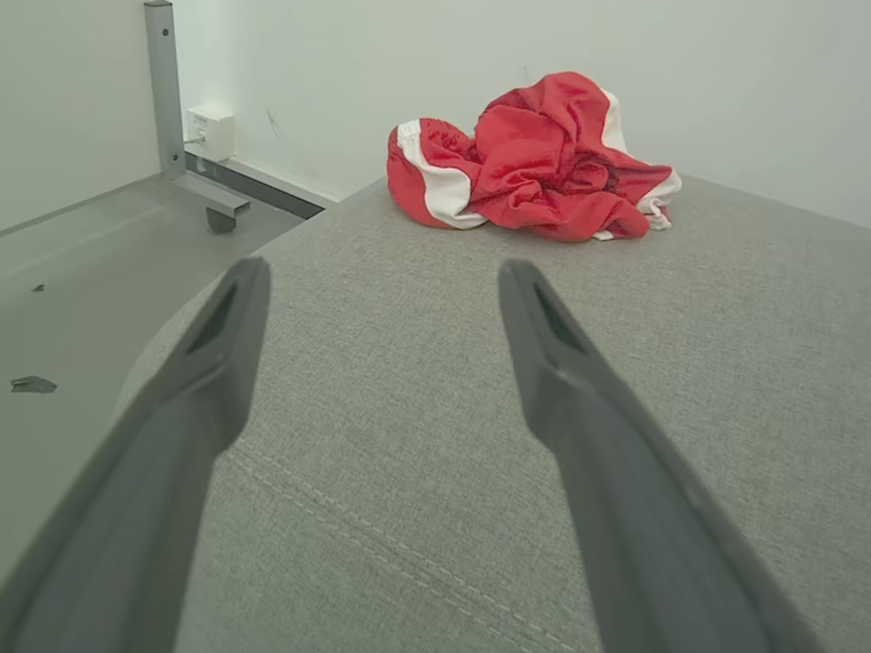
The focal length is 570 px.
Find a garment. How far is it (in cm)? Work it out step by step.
Pixel: (533, 160)
Endpoints: (387, 157), (635, 157)
Apparent size = 635 - 387 = 248 px
Actual size ≈ 18.6 cm
Depth = focal length × actual size / apparent size = 570 × 18.6 / 248 = 42.8 cm
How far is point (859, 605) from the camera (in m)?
0.200
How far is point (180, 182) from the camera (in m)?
1.080
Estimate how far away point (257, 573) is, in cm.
21.6
